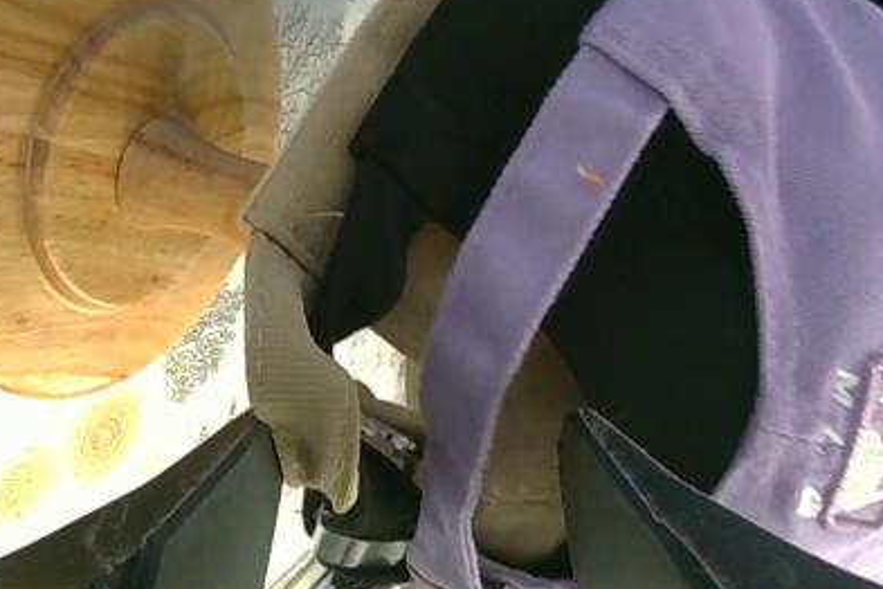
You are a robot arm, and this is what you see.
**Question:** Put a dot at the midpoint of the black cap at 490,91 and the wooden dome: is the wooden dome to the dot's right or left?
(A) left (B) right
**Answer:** (A) left

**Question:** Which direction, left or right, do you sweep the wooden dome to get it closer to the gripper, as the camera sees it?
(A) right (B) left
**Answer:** (A) right

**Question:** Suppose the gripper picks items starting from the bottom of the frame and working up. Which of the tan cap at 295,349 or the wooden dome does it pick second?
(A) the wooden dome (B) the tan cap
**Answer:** (A) the wooden dome

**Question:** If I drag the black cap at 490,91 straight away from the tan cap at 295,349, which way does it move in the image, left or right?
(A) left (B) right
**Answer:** (B) right

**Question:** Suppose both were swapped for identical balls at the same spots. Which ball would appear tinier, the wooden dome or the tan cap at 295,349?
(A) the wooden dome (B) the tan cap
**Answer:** (A) the wooden dome

